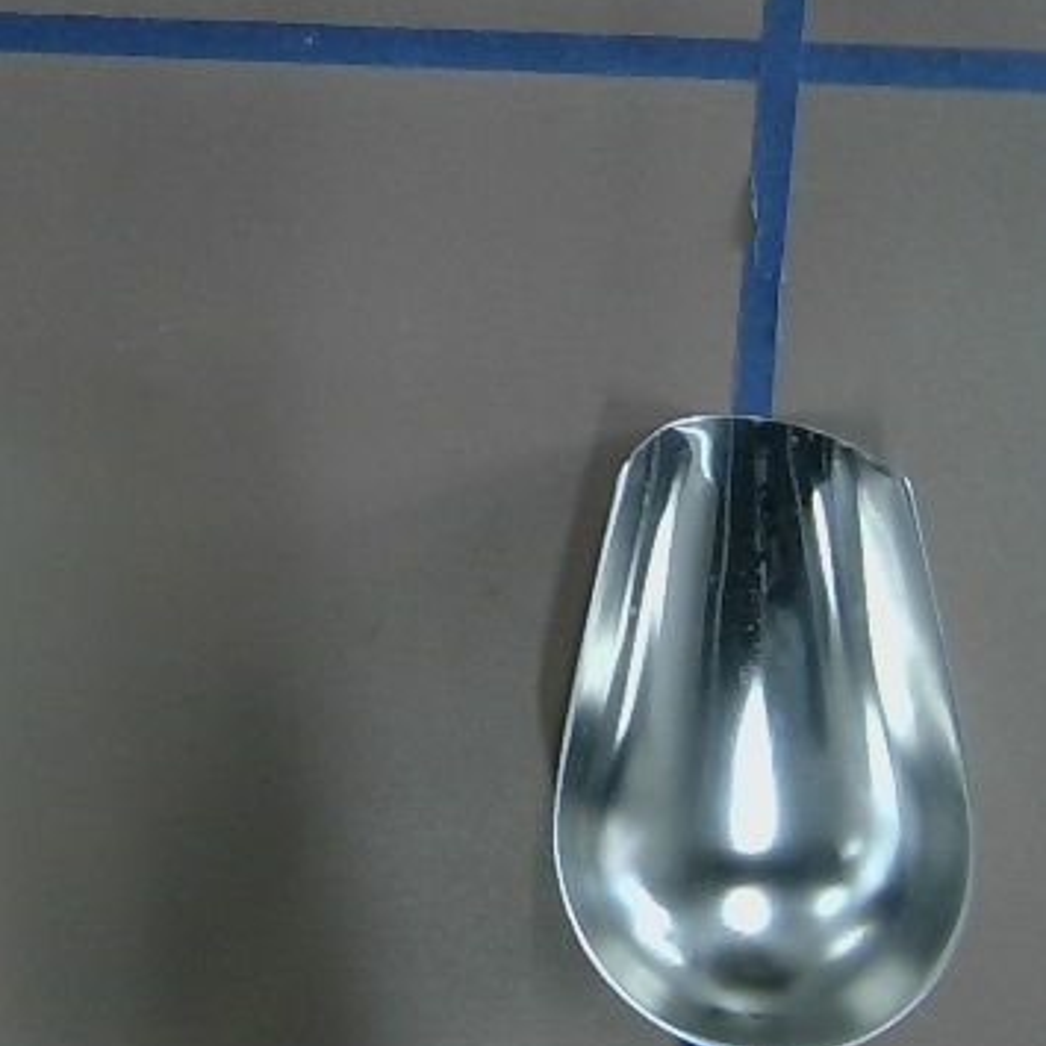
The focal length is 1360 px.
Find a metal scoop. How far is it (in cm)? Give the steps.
Location: (758, 802)
Endpoints: (558, 801), (967, 801)
Apparent size = 967 - 558 = 409 px
Physical size ~ 9.7 cm
Depth = focal length * physical size / apparent size = 1360 * 9.7 / 409 = 32.3 cm
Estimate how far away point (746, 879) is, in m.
0.328
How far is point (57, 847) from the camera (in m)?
0.367
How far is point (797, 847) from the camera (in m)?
0.327
